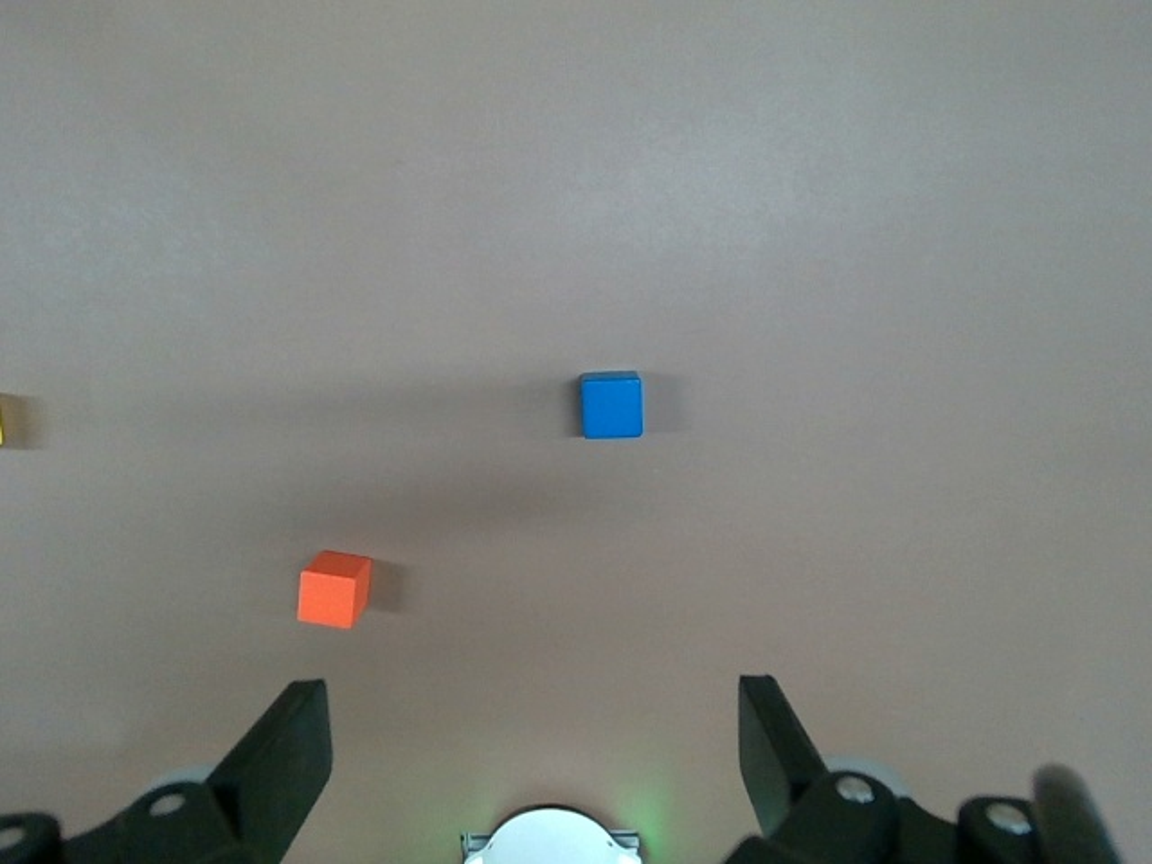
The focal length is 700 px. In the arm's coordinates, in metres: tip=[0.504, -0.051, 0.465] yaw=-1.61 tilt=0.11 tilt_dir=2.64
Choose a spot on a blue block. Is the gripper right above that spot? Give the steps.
Blue block: pixel (609, 395)
Spot straight below the gripper: (587, 397)
Gap right in the image ≈ 0.018 m
Gap up in the image ≈ 0.002 m
Image right, in the arm's axes = (cos(yaw), sin(yaw)) = (cos(-1.61), sin(-1.61)) = (-0.039, -0.999)
Image up, in the arm's axes = (-sin(yaw), cos(yaw)) = (0.999, -0.039)
Move = gap right × image right + gap up × image up = 0.018 × (-0.039, -0.999) + 0.002 × (0.999, -0.039) = (0.001, -0.018) m
New position = tip + move = (0.504, -0.051) + (0.001, -0.018) = (0.505, -0.069) m
Distance to move = √(0.001² + (-0.018)²) = 0.018 m
Lined up (within 0.02 m)? 0.018 < 0.02, so yes
